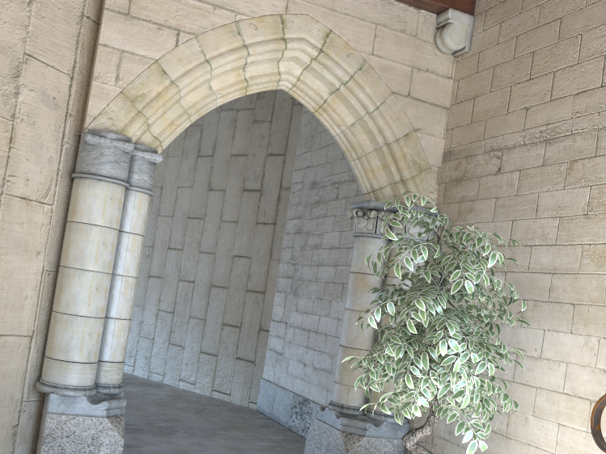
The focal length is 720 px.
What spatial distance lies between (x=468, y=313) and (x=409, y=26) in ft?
6.70

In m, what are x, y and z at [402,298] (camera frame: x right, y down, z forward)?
(0.43, 0.31, 3.08)

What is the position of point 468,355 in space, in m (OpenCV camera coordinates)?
(0.66, 0.52, 2.86)

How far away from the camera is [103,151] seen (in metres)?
3.63

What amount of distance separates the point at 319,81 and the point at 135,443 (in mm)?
2550

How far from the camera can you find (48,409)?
11.4 ft

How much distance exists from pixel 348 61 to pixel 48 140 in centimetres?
176

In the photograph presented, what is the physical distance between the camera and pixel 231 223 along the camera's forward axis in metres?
7.23

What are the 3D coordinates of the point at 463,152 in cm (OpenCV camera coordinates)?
(95, -44, 430)

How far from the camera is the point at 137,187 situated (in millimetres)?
3852

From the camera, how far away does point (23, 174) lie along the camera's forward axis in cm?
350

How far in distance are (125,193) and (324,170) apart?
103 inches

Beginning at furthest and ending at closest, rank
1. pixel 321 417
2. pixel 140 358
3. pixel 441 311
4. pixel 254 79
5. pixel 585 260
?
pixel 140 358 → pixel 321 417 → pixel 254 79 → pixel 585 260 → pixel 441 311

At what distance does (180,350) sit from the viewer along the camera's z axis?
7379 millimetres

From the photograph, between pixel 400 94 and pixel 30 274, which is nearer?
pixel 30 274

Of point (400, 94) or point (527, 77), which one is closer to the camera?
point (527, 77)

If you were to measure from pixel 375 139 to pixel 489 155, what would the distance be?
0.72 meters

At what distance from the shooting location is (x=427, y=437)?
161 inches

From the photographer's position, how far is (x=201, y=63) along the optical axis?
3.92 metres

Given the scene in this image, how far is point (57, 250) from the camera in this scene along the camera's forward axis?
147 inches

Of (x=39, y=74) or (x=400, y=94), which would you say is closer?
(x=39, y=74)

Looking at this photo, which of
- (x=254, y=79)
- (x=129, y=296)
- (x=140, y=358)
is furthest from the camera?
(x=140, y=358)

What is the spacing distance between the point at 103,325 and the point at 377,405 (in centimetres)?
152
